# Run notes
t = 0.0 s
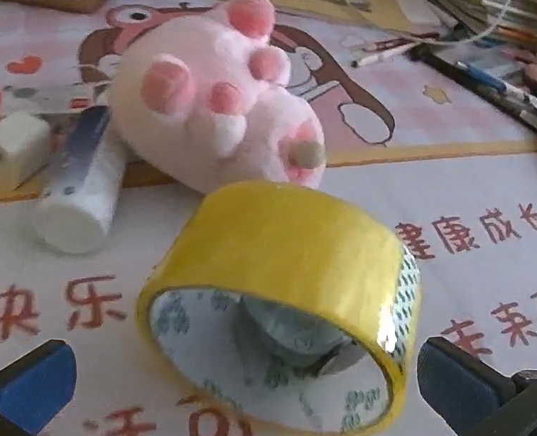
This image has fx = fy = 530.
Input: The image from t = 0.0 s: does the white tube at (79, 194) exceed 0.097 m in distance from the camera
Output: yes
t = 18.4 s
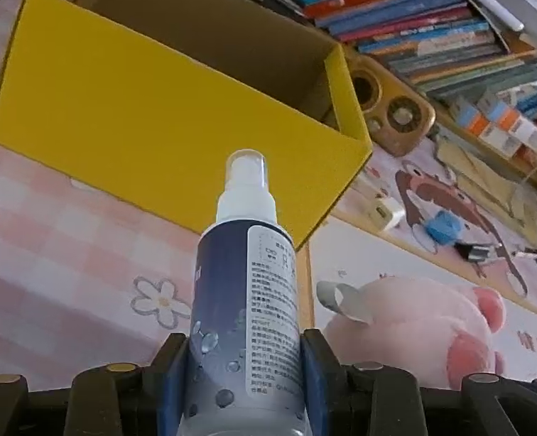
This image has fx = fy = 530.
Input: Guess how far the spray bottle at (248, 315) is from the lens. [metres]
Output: Roughly 0.136 m from the viewpoint.
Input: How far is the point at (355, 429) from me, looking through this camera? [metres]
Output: 0.098 m, roughly.
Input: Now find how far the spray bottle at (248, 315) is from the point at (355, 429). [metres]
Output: Roughly 0.047 m in a straight line.
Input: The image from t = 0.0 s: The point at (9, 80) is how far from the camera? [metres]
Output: It's 0.303 m away.
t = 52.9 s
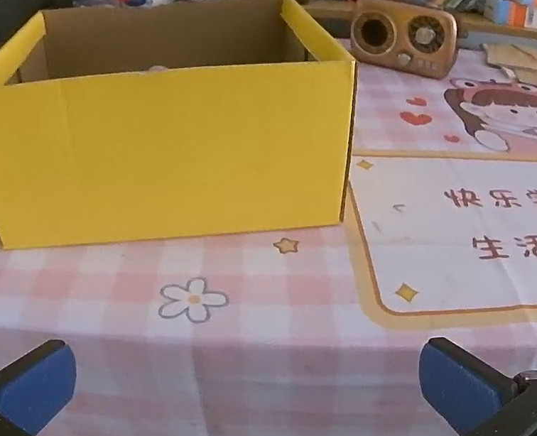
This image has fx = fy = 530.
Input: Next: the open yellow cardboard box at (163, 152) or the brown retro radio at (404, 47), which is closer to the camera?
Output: Should be the open yellow cardboard box.
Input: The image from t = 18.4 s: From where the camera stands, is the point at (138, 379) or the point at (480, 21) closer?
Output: That's the point at (138, 379).
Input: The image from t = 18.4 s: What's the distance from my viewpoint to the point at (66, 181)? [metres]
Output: It's 0.340 m away.
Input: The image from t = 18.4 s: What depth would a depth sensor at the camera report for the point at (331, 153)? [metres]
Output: Somewhere near 0.331 m.
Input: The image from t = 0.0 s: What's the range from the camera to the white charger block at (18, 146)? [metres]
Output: It's 0.227 m away.
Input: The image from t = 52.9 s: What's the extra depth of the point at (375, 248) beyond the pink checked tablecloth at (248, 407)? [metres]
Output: Around 0.048 m deeper.
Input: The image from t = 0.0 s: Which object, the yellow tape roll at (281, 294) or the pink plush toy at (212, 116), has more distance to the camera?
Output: The pink plush toy, it's more distant.
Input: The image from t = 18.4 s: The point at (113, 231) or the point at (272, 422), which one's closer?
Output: The closer one is the point at (272, 422).
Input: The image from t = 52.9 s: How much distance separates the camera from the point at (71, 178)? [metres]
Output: The point at (71, 178) sits about 0.308 m away.
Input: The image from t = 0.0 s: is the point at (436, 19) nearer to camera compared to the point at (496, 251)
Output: no
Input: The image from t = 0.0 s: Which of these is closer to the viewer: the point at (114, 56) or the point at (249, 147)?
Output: The point at (249, 147).
